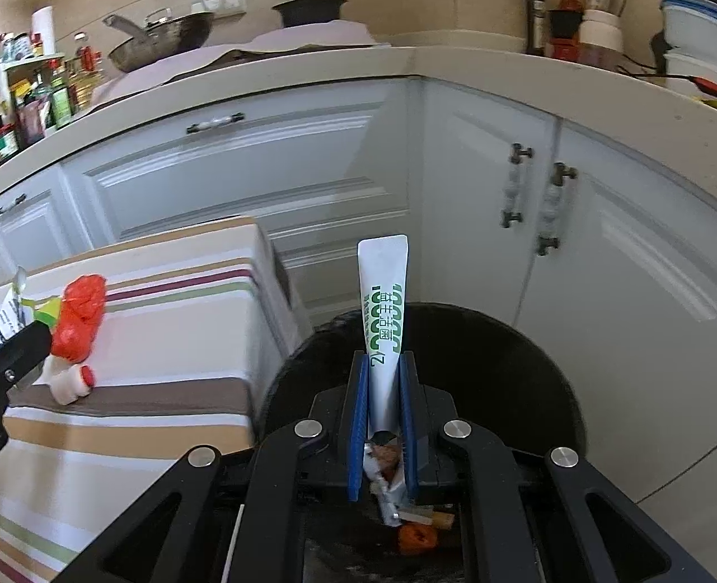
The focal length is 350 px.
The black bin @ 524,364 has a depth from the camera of 30.5 centimetres.
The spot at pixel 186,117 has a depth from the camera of 54.2 centimetres.
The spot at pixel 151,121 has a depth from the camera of 52.4 centimetres.
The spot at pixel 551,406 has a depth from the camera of 26.9 centimetres.
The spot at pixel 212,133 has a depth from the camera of 58.0 centimetres.
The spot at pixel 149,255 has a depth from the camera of 35.6 centimetres.
